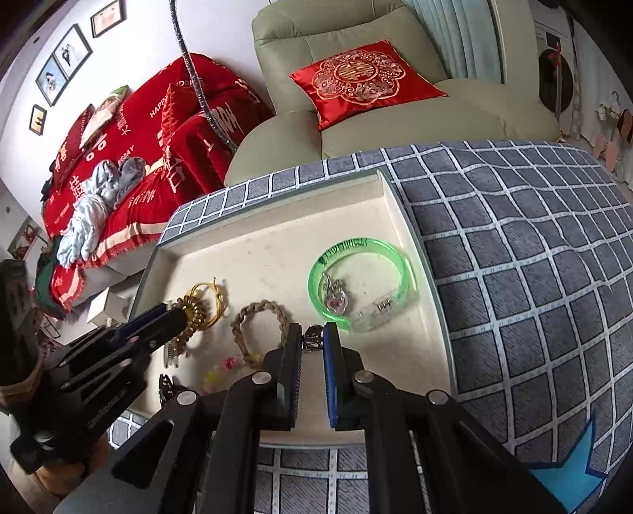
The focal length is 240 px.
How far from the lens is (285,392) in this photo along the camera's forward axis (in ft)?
0.23

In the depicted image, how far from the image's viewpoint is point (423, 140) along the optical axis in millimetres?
432

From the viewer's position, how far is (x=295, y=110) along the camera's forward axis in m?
0.83

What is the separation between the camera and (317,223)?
23.9cm

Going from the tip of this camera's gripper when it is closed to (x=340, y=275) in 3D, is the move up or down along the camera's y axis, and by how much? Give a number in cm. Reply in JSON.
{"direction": "up", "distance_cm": 3.2}

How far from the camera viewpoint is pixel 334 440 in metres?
0.10

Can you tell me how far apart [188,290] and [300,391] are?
175mm

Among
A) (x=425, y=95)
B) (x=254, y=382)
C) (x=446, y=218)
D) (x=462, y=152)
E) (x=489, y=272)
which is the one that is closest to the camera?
(x=254, y=382)

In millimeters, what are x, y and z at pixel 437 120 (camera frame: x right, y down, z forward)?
(309, -361, 447)

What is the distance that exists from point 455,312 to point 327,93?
0.74 metres

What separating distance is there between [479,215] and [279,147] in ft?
1.64

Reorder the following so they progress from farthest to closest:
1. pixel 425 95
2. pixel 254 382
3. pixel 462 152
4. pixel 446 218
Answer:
pixel 425 95
pixel 462 152
pixel 446 218
pixel 254 382

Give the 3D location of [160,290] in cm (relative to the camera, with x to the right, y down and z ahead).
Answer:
(-19.1, 2.6, 26.9)

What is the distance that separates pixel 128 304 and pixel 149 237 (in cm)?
72.2

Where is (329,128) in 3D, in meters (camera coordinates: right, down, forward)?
(0.057, -0.410, 0.618)

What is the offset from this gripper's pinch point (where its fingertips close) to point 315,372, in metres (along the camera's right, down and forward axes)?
(0.003, 0.034, 0.028)

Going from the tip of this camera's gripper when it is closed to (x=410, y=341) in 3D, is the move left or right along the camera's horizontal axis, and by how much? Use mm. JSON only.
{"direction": "right", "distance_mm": 66}

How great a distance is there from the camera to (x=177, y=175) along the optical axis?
0.68 metres

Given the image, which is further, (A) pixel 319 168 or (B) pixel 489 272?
(A) pixel 319 168

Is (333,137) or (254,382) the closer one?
(254,382)

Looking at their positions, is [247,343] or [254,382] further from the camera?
[247,343]

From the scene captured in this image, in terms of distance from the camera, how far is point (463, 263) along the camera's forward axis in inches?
6.46

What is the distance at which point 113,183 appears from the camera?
1.05 meters

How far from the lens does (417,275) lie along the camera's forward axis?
0.16 meters

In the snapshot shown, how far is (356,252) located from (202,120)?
2.537ft

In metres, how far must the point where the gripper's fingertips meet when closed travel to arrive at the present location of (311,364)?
0.04

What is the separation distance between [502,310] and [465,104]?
648 mm
